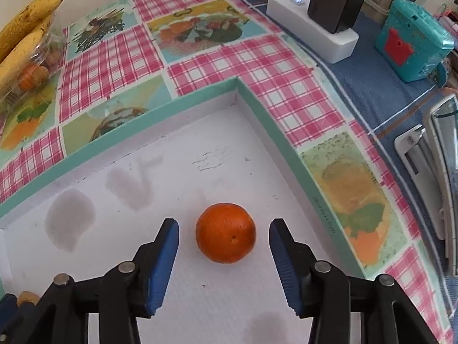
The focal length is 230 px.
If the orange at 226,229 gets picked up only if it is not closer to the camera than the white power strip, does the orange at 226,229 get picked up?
No
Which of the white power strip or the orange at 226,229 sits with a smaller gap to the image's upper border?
The white power strip
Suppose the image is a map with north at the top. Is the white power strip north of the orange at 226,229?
Yes
